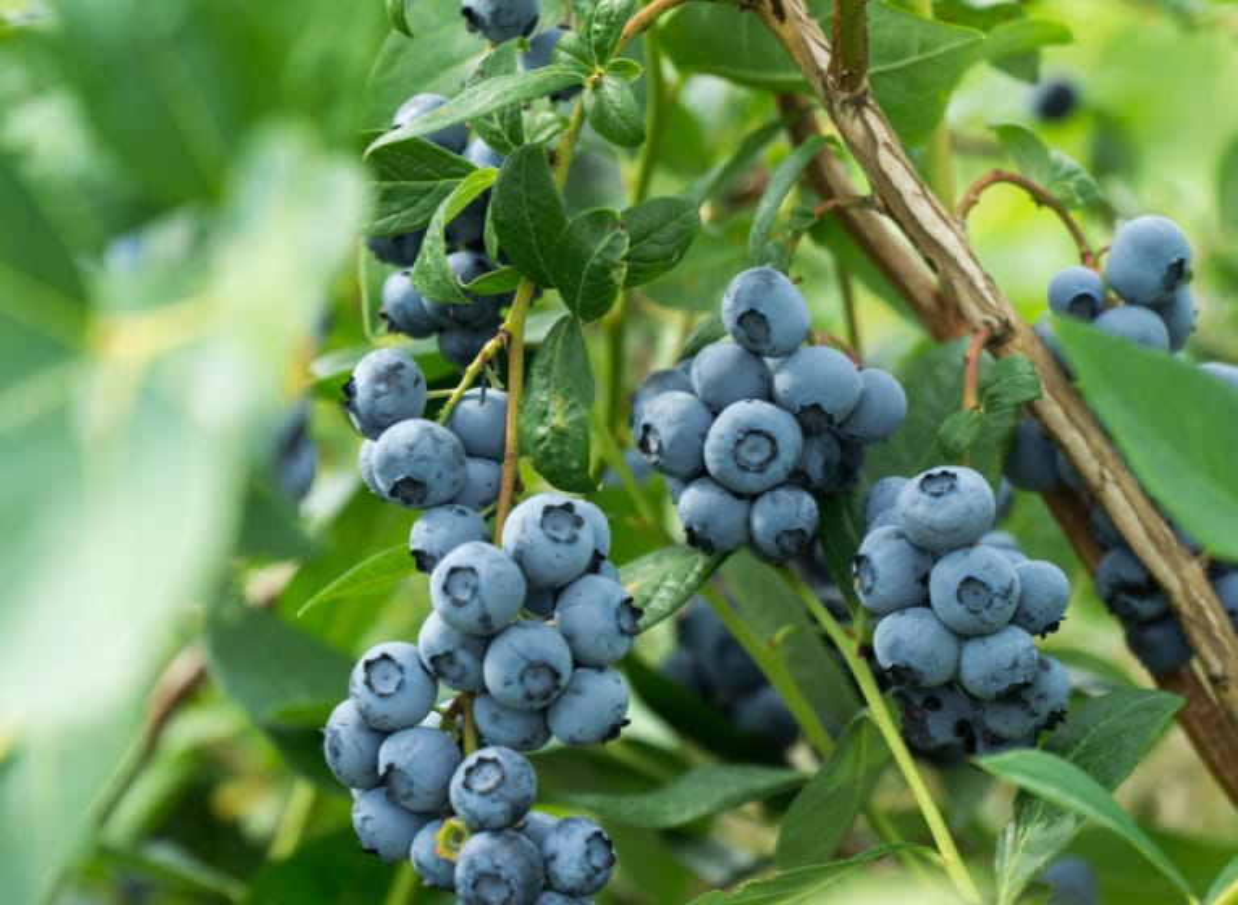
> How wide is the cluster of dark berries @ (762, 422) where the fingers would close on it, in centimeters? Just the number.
4.6
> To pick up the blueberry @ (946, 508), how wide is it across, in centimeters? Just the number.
1.6
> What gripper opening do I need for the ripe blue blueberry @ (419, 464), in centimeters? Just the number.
1.5
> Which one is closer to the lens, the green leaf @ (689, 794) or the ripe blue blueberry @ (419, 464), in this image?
ripe blue blueberry
